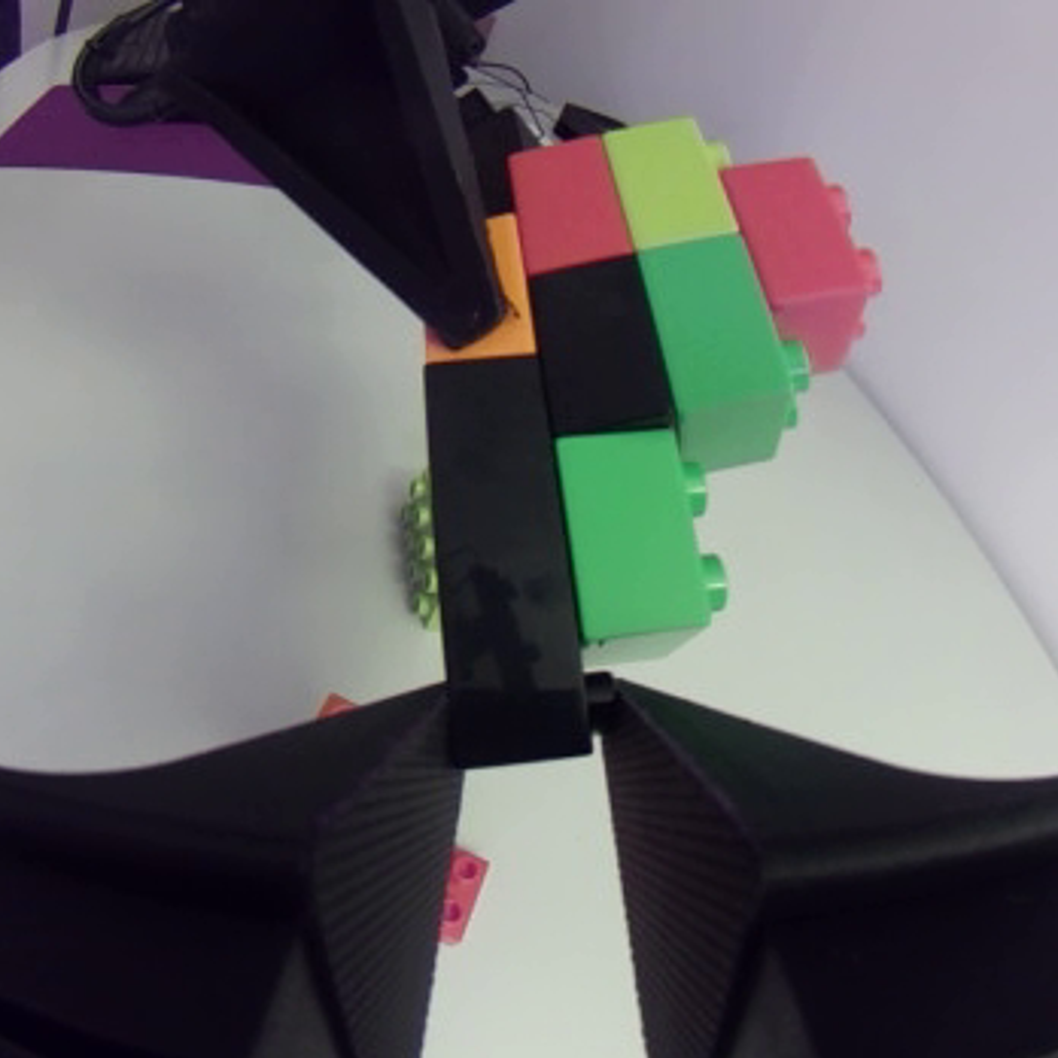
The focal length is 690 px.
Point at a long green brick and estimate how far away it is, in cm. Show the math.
Pixel: (649, 582)
Opposite edges: (569, 552), (695, 533)
Size in the image = sqrt((695 - 569)^2 + (552 - 533)^2) = 127 px
Physical size ≈ 2.2 cm
Distance = focal length * physical size / size in the image = 690 * 2.2 / 127 = 12.0 cm
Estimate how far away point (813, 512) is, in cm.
47.2
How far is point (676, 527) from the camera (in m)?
0.12
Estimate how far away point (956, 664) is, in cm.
41.9
